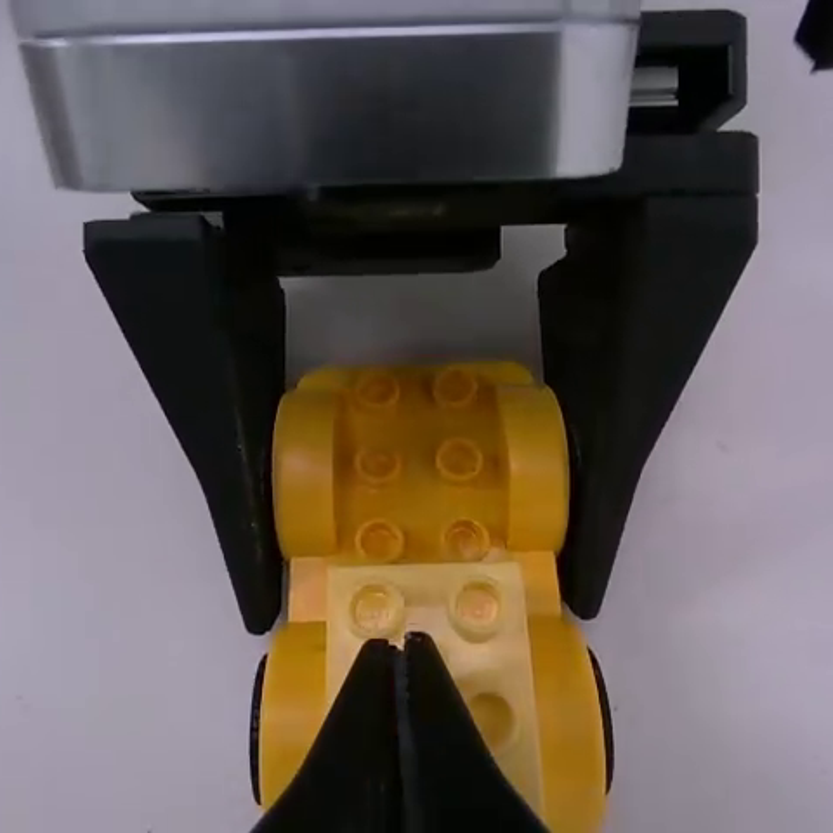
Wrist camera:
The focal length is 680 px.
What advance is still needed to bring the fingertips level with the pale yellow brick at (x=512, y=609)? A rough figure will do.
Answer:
Approx. 2 cm
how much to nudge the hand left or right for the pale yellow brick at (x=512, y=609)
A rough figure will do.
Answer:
Right: 2 cm
